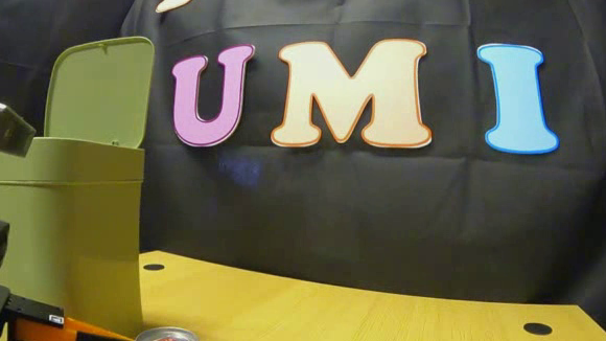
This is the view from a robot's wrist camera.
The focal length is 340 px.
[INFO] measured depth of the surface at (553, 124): 0.57 m
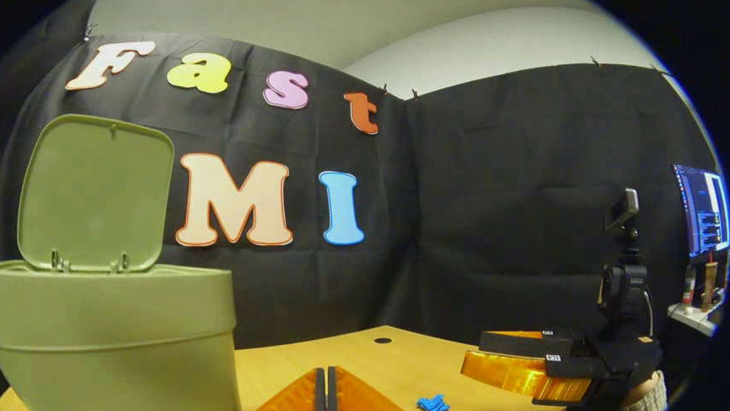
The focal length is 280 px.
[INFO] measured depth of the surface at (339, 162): 0.99 m
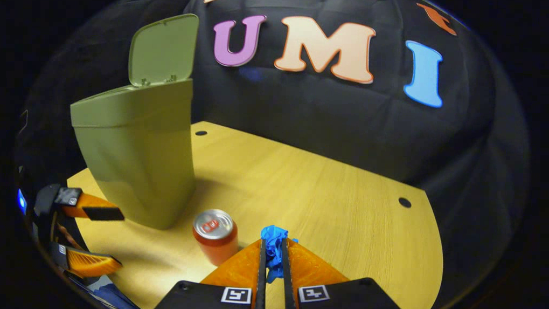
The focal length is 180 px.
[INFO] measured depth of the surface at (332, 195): 0.47 m
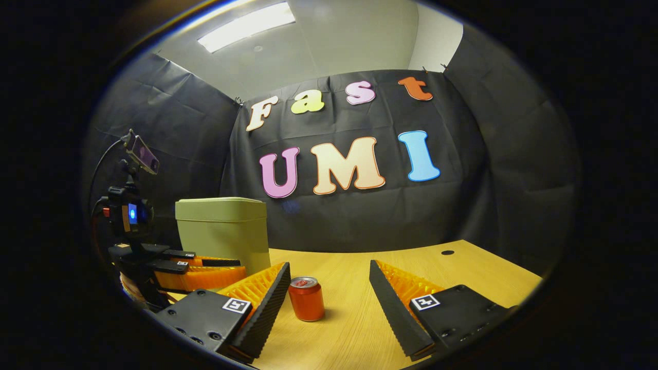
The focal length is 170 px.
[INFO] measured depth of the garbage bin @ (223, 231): 0.26 m
